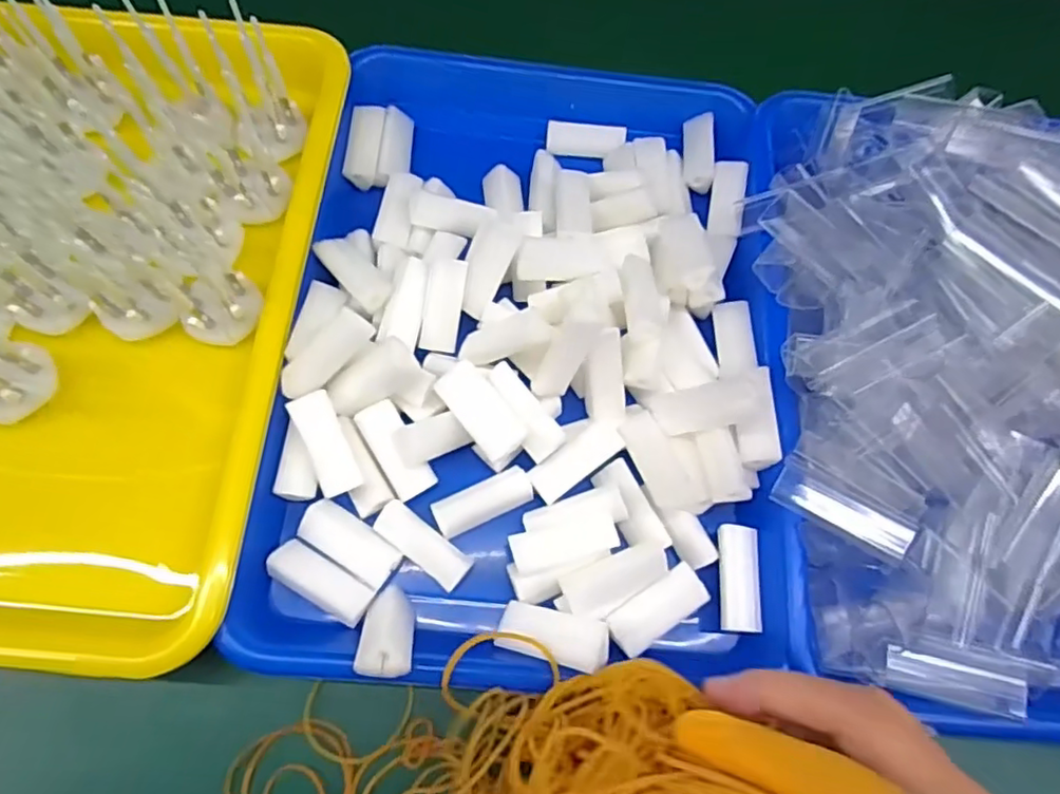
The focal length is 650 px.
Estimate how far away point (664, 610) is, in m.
0.275
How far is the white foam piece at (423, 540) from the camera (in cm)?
28.9
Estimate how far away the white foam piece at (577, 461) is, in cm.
30.1
